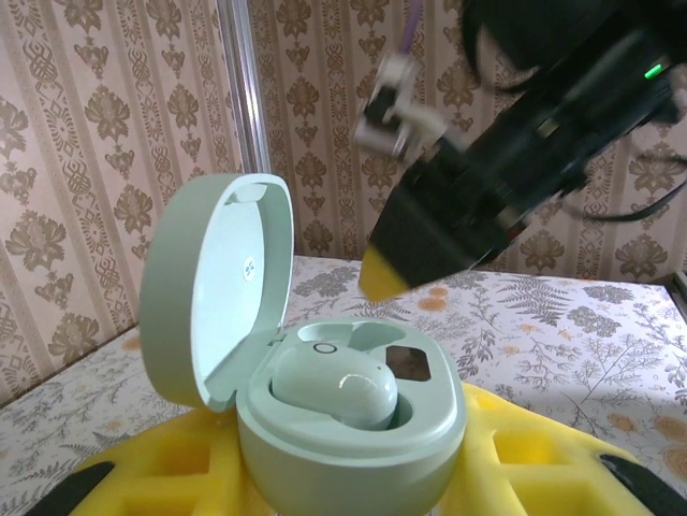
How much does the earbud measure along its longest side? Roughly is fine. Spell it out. two centimetres
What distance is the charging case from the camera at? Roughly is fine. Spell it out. six centimetres
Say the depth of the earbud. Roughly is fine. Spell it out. six centimetres
